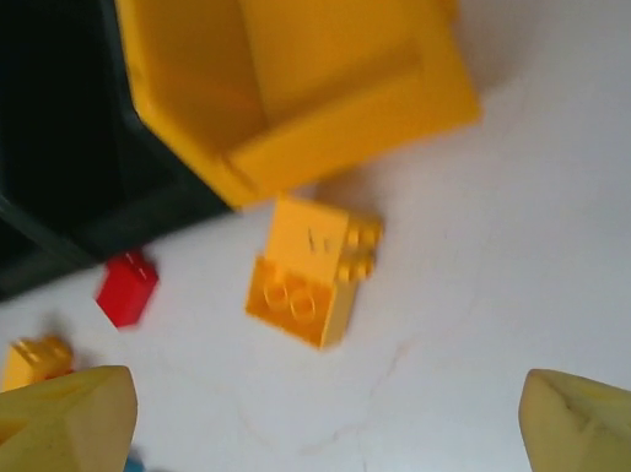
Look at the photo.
Operator: What depth does the camera see the surface at (481, 239) at (cm)?
Robot: 20.2
Operator: Which is at a greater distance from the camera, the surface at (518, 288) or the surface at (282, 406)?
Robot: surface at (282, 406)
Operator: The surface at (64, 323) and the surface at (143, 188): distance (cm)?
Robot: 13.6
Operator: The surface at (64, 323) vs the surface at (143, 188), which is nearer the lens?
Robot: surface at (143, 188)
Operator: Give the 3D distance separating the surface at (182, 309) and the surface at (282, 406). Answer in cm.
Robot: 8.8
